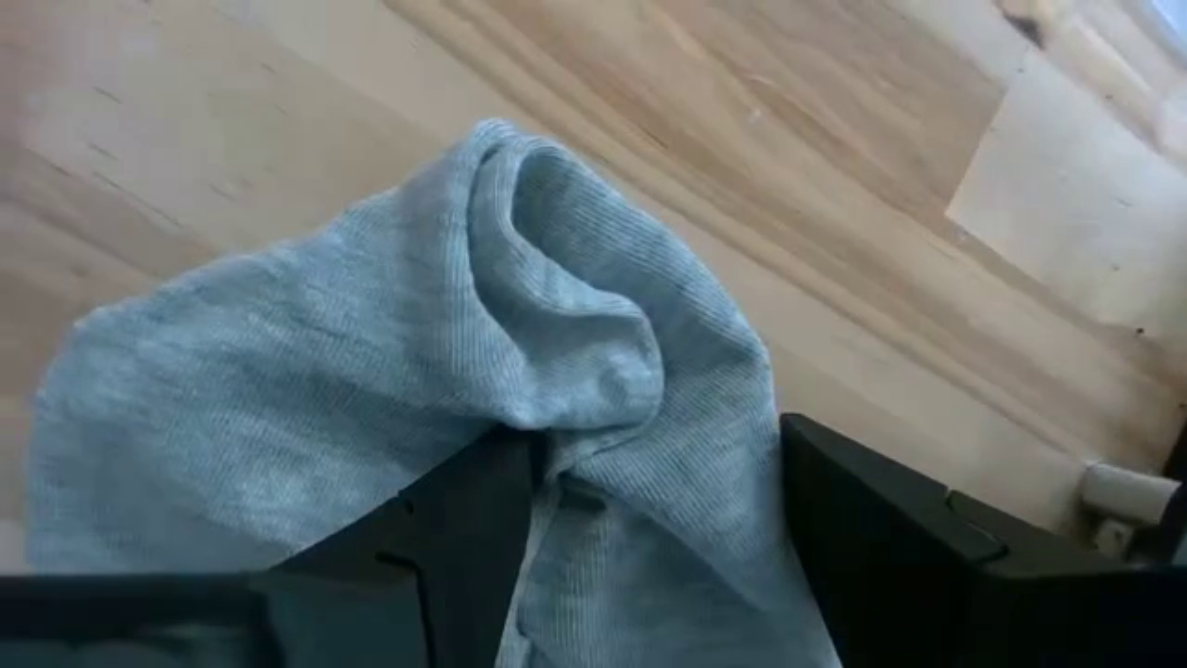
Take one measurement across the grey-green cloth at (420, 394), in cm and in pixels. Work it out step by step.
True span ≈ 10.8 cm
Opposite edges: (38, 394), (772, 394)
Span in the image = 772 - 38 = 734 px
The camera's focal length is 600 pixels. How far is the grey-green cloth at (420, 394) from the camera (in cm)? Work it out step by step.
Distance = focal length × true span / span in the image = 600 × 10.8 / 734 = 8.8 cm
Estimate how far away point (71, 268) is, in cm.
9.6
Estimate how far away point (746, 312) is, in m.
0.120
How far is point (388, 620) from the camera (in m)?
0.050
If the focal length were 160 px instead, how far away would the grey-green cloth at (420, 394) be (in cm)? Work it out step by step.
Distance = focal length × true span / span in the image = 160 × 10.8 / 734 = 2.4 cm
